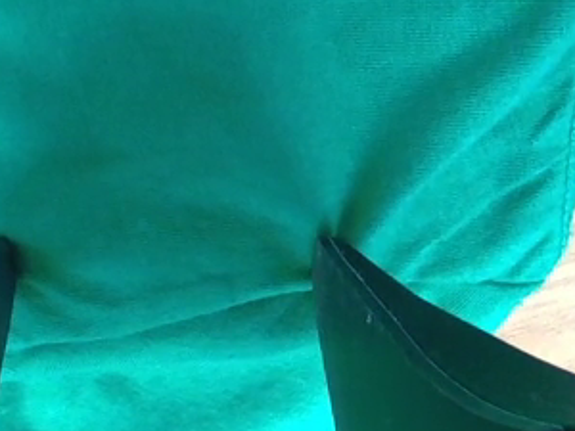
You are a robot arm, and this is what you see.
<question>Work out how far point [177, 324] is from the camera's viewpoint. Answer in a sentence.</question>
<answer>The z-distance from the camera to point [177, 324] is 16.0 centimeters.</answer>
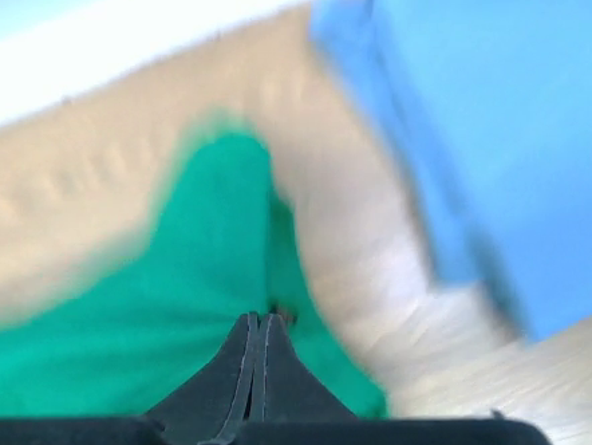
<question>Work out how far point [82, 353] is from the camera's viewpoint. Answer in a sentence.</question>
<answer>The z-distance from the camera to point [82, 353] is 33.4 centimeters.</answer>
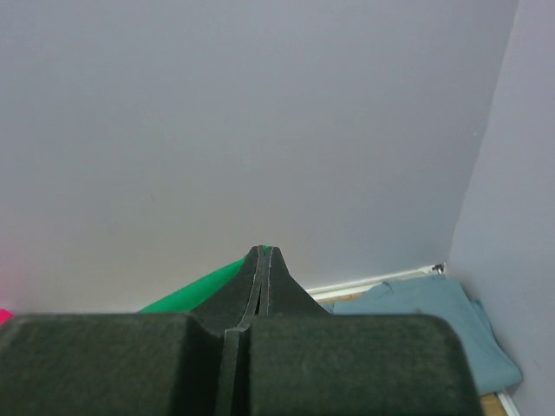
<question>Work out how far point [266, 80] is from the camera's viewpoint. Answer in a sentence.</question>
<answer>The z-distance from the camera to point [266, 80] is 44.0 centimeters.</answer>
